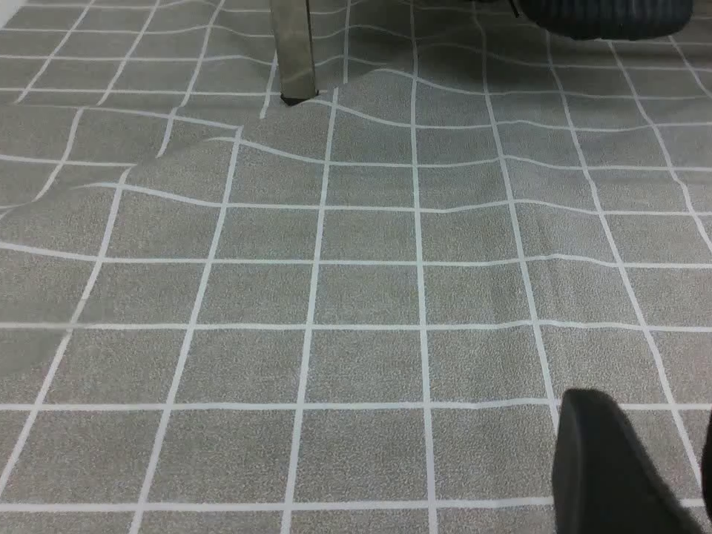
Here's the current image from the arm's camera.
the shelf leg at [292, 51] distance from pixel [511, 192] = 148 mm
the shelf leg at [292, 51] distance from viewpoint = 383 mm
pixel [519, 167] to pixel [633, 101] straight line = 109 mm
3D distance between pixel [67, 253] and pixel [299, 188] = 112 mm
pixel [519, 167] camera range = 360 mm
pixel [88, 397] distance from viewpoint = 259 mm
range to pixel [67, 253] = 315 mm
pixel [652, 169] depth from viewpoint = 359 mm
